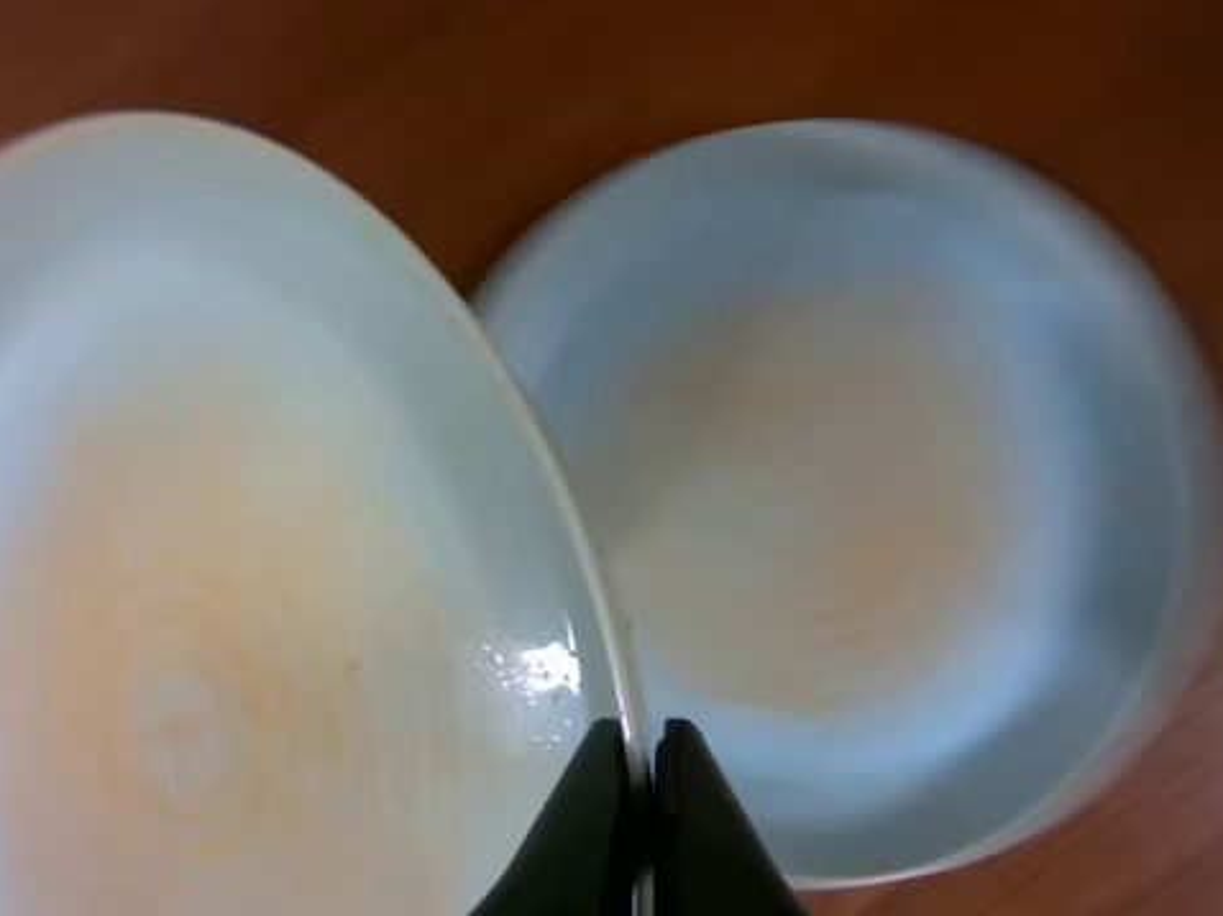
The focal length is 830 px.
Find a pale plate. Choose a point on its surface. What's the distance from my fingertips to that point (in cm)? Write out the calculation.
Where the fingertips would meet: at (640, 757), depth ≈ 9.5 cm
Pale plate: at (840, 249), depth ≈ 22.2 cm
Forward = object depth − fingertip depth = 22.2 − 9.5 = 12.7 cm
Right of the fingertips ≈ 5.3 cm
Down from the fingertips ≈ -8.9 cm
Total distance = √(forward² + right² + down²) = √(12.7² + 5.3² + (-8.9)²) = 16.4 cm
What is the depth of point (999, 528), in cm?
20.7
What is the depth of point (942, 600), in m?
0.208
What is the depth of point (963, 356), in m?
0.214
